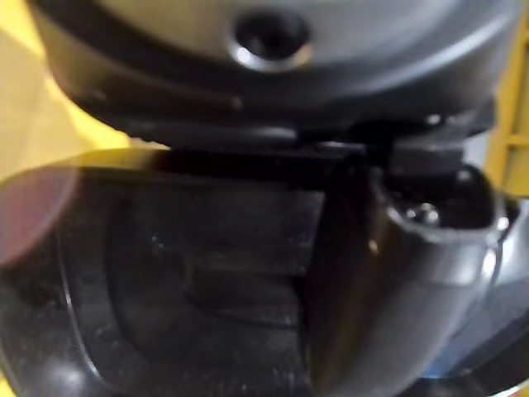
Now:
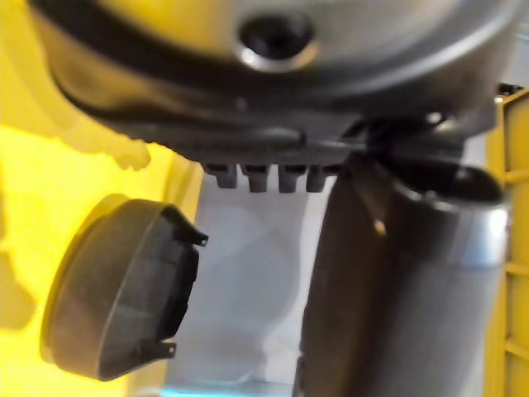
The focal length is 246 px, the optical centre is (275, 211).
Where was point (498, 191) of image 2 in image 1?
on the gripper
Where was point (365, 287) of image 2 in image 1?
on the gripper
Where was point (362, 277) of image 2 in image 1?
on the gripper
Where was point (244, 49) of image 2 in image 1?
moved
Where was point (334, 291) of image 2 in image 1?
on the gripper
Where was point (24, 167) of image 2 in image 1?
out of view
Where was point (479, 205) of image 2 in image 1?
on the gripper
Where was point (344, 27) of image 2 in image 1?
moved
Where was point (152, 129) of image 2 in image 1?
on the gripper
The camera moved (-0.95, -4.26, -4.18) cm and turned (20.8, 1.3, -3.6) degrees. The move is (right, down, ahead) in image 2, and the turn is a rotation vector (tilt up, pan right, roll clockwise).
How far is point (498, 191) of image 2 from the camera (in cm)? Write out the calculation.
Same point in image 1: it moves with the camera, so can't triangulate
Depth ≈ 5.0 cm
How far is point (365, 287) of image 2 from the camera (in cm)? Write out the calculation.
Same point in image 1: it moves with the camera, so can't triangulate
Depth ≈ 5.0 cm
